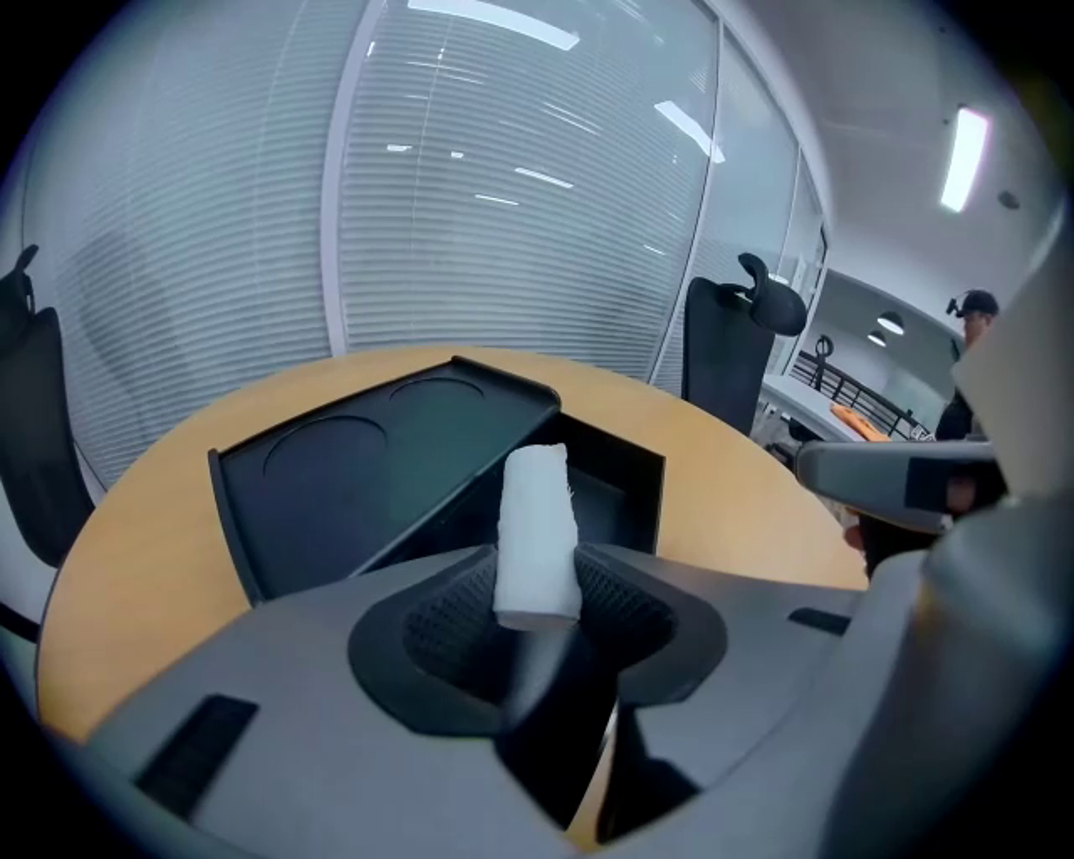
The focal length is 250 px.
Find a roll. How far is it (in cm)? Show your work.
Location: (537, 532)
Edge pixels: (497, 540), (577, 536)
Size in pixels = √((577 − 497)² + (540 − 536)²) = 80 px
Physical size ≈ 3.3 cm
Distance from the camera = focal length × physical size / size in pixels = 250 × 3.3 / 80 = 10.3 cm
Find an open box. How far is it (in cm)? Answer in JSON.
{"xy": [611, 489], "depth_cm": 23.5}
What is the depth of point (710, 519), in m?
0.23
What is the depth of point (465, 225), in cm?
45.2
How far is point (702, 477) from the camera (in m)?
0.28
